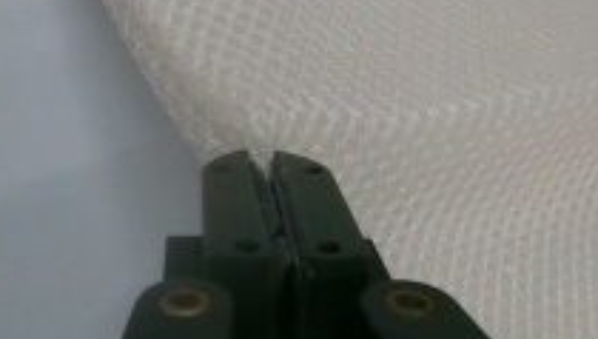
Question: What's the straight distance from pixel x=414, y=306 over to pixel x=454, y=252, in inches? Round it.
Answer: Around 3 inches.

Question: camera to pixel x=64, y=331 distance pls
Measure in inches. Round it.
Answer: Around 4 inches.

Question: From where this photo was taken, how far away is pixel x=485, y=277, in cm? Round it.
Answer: Around 15 centimetres.

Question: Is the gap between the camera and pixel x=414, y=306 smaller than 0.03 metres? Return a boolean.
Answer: False

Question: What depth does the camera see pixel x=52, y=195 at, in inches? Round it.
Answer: Around 5 inches.

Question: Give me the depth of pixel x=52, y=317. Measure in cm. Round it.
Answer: Around 11 centimetres.

